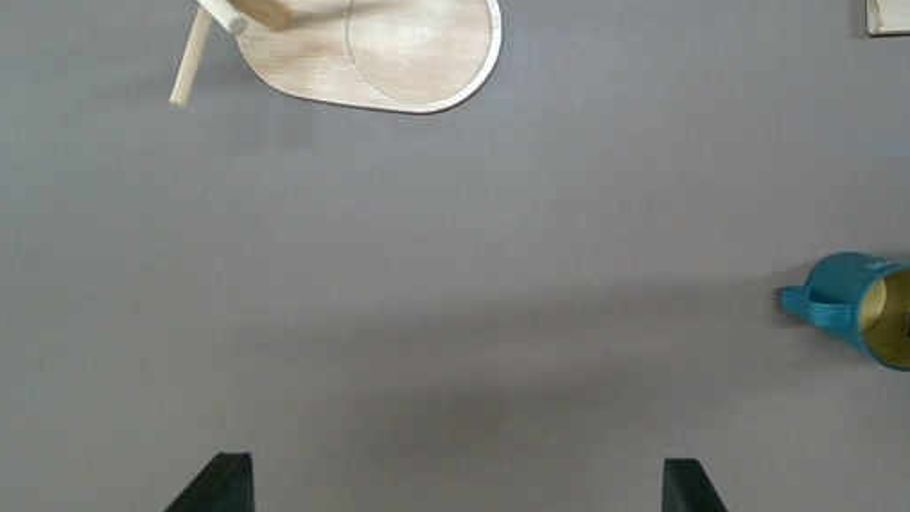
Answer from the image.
1. Distance the end effector must still advance to come level with the cup at column 860, row 297?
About 0.350 m
2. Please report the distance between the fingertips and the handle at column 824, row 315.
About 0.444 m
3. Figure out whether the cup at column 860, row 297 lies left or right of the hand.
Right
